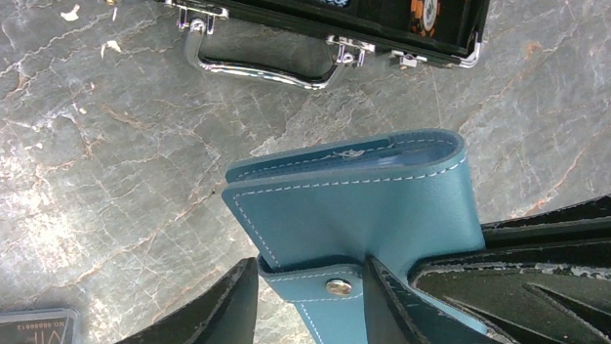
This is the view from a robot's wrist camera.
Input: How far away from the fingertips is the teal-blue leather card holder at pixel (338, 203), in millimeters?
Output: 31mm.
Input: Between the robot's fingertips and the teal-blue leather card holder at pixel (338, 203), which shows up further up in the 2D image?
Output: The teal-blue leather card holder at pixel (338, 203).
